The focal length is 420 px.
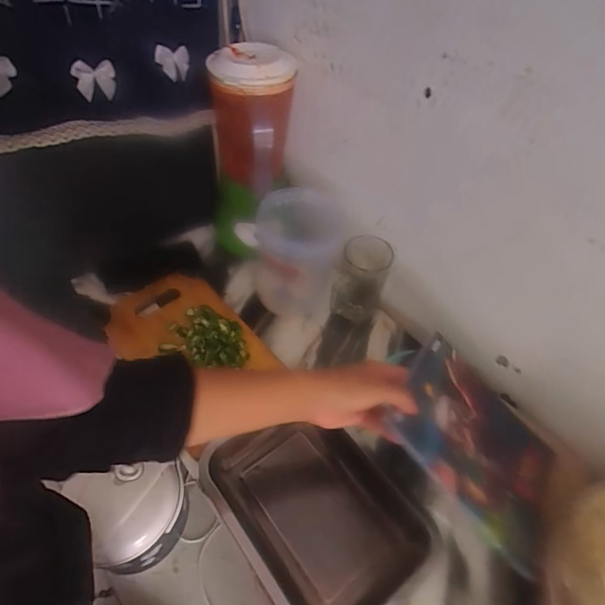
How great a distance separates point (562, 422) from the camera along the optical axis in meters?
0.630

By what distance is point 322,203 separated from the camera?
0.646m

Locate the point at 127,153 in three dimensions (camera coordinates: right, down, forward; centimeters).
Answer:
(-28.7, -24.3, 67.2)

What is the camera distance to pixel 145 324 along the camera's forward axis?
0.635 metres

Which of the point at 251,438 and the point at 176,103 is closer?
the point at 251,438

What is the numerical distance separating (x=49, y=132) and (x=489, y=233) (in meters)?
0.618

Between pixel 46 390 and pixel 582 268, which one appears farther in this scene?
pixel 582 268

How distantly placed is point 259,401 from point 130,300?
1.216ft

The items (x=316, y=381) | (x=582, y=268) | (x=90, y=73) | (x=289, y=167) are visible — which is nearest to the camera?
(x=316, y=381)

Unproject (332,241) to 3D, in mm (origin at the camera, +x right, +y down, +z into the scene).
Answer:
(39, -83, 569)

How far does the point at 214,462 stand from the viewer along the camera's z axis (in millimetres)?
493

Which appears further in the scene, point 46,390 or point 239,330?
point 239,330

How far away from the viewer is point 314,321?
67.5 centimetres

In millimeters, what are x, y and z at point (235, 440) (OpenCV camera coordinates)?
(-84, 170, 512)

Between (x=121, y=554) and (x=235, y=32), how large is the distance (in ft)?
3.414

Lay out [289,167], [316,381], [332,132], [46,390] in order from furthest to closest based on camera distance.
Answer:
1. [289,167]
2. [332,132]
3. [316,381]
4. [46,390]

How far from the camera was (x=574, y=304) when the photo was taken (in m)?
0.593

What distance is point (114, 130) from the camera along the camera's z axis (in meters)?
0.621

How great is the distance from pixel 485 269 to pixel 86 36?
621 millimetres

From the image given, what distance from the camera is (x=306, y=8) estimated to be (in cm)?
68.4

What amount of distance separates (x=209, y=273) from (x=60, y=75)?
35.3 cm

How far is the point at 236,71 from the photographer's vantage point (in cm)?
53.2

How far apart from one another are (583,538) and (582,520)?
16mm
